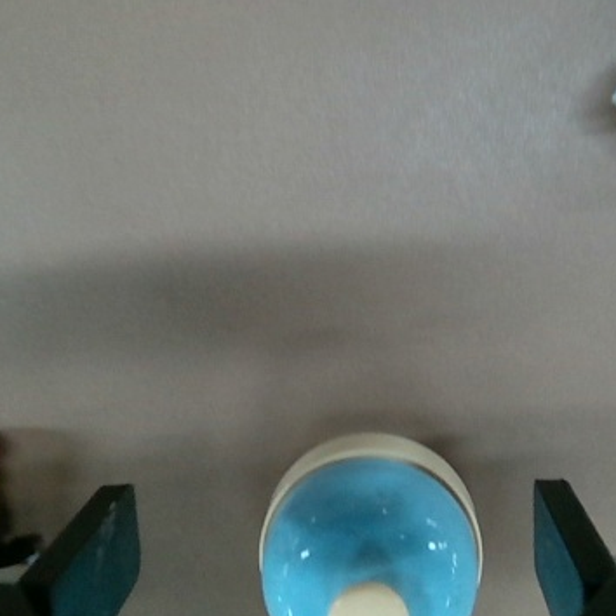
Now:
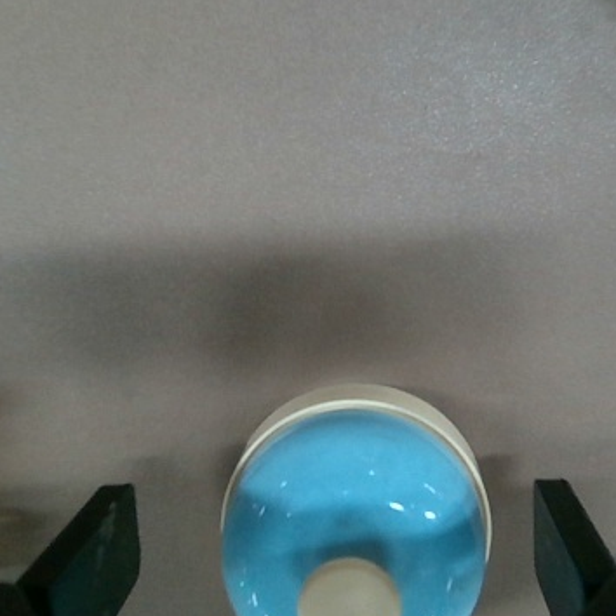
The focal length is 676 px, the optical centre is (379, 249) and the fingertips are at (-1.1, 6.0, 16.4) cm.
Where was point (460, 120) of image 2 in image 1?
[461, 204]
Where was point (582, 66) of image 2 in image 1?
[560, 172]
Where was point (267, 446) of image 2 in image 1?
[298, 487]
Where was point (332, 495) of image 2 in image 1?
[353, 530]
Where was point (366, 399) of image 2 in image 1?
[379, 448]
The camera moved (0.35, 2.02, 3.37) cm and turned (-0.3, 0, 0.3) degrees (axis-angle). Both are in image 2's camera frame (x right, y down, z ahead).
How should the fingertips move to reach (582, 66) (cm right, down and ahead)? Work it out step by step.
In image 1: (560, 172)
Lens distortion: small
Without the rotation = (560, 172) rotated by (0.3, 0, -0.3) degrees = (560, 167)
Parallax in y = 167 − 66 = 101 px
Pixels from centre = 167 − 249 = -82 px
Depth = (focal length × move down − pixels from centre × move ahead) / parallax = (676 × 2.02 − (-82) × 3.37) / 101 = (1365.52 − (-276.34)) / 101 = 1641.86 / 101 = 16.3 cm
Right of the camera = (x − centre x) × depth / focal length = (582 − 379) × 16.3 / 676 = 4.9 cm
Down from the camera = (y − centre y) × depth / focal length = (66 − 249) × 16.3 / 676 = -4.4 cm
Offset = (right, down, depth) − fingertips = (4.9, -4.4, 16.3) − (-1.1, 6.0, 16.4) = (6.0, -10.4, -0.1) cm
Between the fingers? no
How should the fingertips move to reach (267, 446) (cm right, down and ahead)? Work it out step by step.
In image 1: (298, 487)
Lens distortion: small
Without the rotation = (298, 487) rotated by (0.3, 0, -0.3) degrees = (299, 483)
Parallax in y = 483 − 446 = 37 px
Pixels from centre = 483 − 249 = 234 px
Depth = (focal length × move down − pixels from centre × move ahead) / parallax = (676 × 2.02 − 234 × 3.37) / 37 = (1365.52 − 788.58) / 37 = 576.94 / 37 = 15.6 cm
Right of the camera = (x − centre x) × depth / focal length = (267 − 379) × 15.6 / 676 = -2.6 cm
Down from the camera = (y − centre y) × depth / focal length = (446 − 249) × 15.6 / 676 = 4.5 cm
Offset = (right, down, depth) − fingertips = (-2.6, 4.5, 15.6) − (-1.1, 6.0, 16.4) = (-1.5, -1.5, -0.8) cm
Between the fingers? maybe
